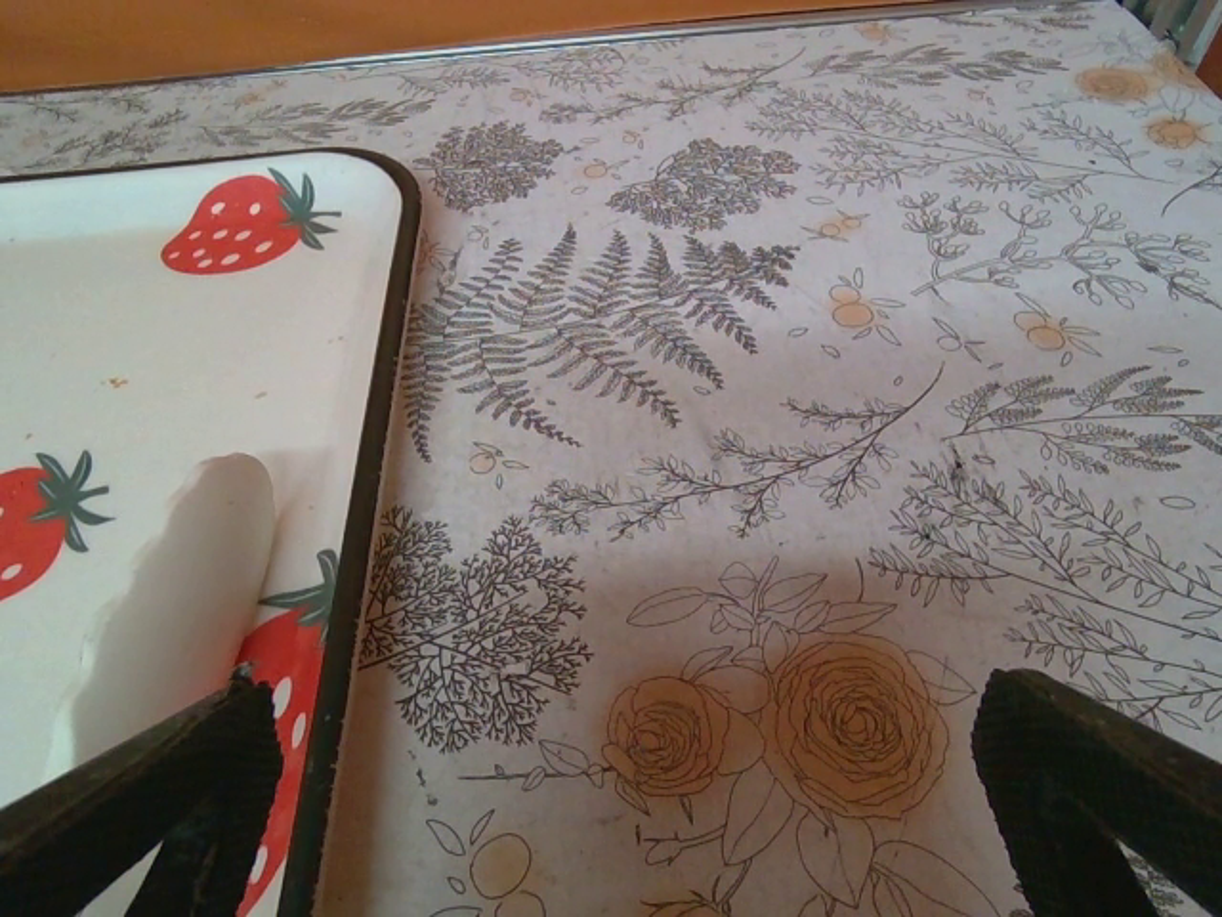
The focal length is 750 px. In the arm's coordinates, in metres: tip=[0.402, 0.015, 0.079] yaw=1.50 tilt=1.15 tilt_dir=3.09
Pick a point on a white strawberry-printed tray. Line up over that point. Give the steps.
White strawberry-printed tray: at (201, 314)
Where the gripper would land: (644, 839)
Gap right in the image ~ -0.145 m
Gap up in the image ~ 0.162 m
Image right, in the arm's axes = (cos(yaw), sin(yaw)) = (cos(1.50), sin(1.50)) = (0.071, 0.997)
Image up, in the arm's axes = (-sin(yaw), cos(yaw)) = (-0.997, 0.071)
Move = gap right * image right + gap up * image up = -0.145 * (0.071, 0.997) + 0.162 * (-0.997, 0.071) = (-0.172, -0.133) m
Goal = tip + move = (0.402, 0.015) + (-0.172, -0.133) = (0.230, -0.118) m
Length of the move = sqrt((-0.172)**2 + (-0.133)**2) = 0.217 m
Lined up to begin with (within 0.02 m)? 0.217 >= 0.02, so no
